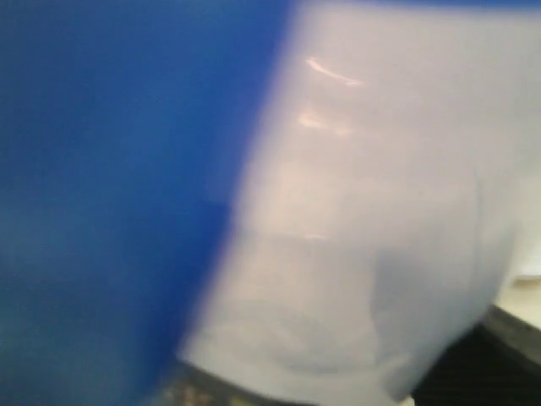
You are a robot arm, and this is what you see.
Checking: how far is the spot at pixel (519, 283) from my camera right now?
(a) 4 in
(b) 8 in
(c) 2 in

b

